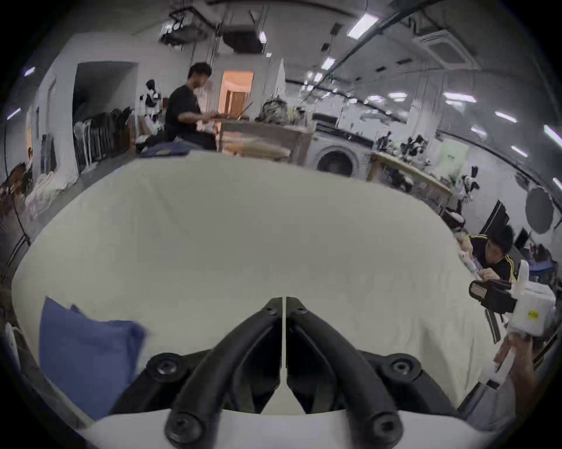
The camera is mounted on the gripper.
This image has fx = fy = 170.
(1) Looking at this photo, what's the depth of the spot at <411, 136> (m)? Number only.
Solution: 4.500
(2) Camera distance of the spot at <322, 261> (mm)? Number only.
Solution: 361
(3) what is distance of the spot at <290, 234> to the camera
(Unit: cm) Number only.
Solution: 41.1
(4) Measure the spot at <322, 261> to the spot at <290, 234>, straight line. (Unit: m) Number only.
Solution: 0.103
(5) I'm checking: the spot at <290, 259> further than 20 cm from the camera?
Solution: Yes.
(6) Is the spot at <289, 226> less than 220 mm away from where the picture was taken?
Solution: No.
